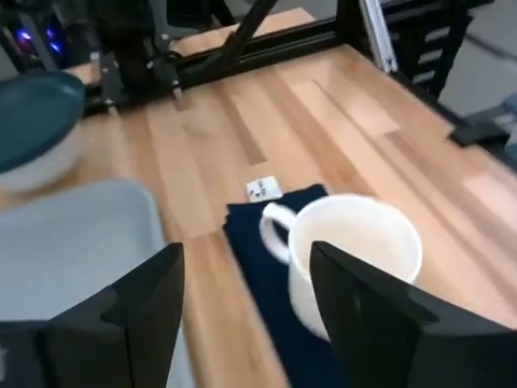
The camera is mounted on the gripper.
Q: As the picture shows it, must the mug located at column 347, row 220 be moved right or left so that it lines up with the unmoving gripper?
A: Left
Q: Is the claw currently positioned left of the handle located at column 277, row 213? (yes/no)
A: Yes
